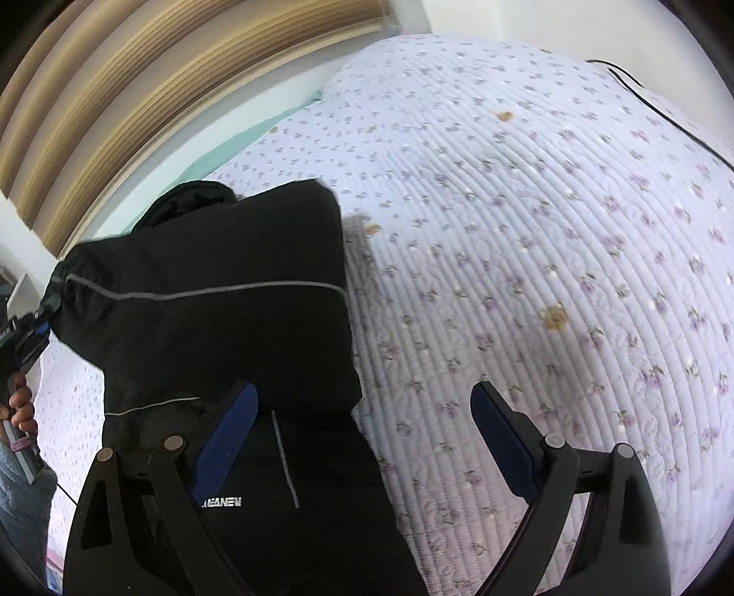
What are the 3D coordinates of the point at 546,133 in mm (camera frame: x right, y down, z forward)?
(167, -158, 184)

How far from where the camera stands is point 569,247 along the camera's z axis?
0.17 metres

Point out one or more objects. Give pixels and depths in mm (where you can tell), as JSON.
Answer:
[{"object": "black cable", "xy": [665, 117]}, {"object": "large black jacket", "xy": [220, 321]}, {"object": "floral quilted bed", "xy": [528, 252], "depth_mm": 197}]

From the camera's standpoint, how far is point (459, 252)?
0.24 m

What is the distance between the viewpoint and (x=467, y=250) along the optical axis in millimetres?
240

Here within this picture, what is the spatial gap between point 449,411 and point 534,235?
0.523 ft

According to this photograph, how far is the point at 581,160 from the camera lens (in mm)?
158

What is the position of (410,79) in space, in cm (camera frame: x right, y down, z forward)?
(7.0, -34.7, 33.0)

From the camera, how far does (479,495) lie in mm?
167

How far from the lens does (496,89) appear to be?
0.23m

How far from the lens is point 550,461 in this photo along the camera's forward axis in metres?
0.06

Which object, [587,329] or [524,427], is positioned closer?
[524,427]

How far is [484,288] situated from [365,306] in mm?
124

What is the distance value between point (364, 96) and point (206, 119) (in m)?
0.45

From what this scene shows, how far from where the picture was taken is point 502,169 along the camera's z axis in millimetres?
221

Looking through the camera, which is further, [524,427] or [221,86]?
[221,86]

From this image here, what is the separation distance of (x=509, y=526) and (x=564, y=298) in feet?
0.58

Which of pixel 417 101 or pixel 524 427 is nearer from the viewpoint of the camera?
pixel 524 427
